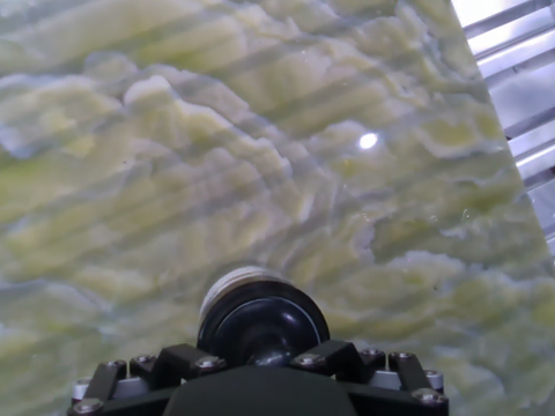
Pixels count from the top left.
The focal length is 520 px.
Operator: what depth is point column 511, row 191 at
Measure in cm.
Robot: 39cm
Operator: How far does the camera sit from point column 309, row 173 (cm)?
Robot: 37cm
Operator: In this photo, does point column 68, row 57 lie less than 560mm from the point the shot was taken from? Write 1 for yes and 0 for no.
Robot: 1
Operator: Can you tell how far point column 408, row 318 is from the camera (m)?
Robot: 0.38m
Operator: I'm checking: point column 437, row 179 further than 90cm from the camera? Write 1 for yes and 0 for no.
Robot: 0
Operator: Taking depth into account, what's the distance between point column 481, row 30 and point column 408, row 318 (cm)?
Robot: 22cm
